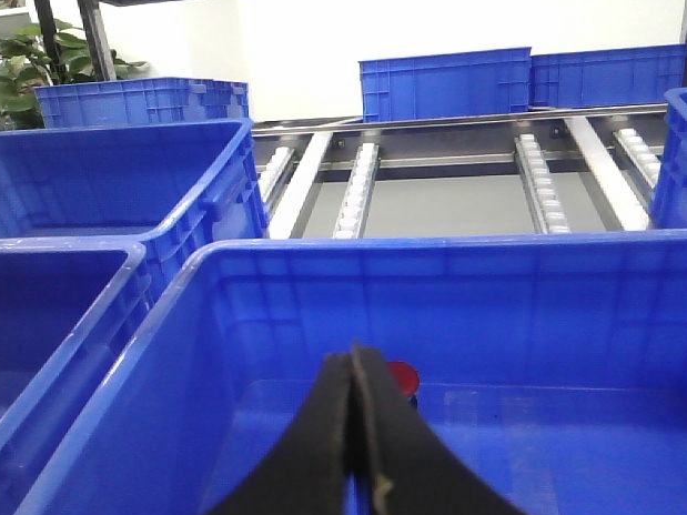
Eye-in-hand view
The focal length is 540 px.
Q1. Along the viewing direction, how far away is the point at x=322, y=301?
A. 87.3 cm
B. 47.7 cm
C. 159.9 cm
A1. B. 47.7 cm

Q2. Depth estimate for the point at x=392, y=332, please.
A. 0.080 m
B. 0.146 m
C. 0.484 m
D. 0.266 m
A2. C. 0.484 m

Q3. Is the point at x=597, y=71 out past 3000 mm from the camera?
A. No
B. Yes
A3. A. No

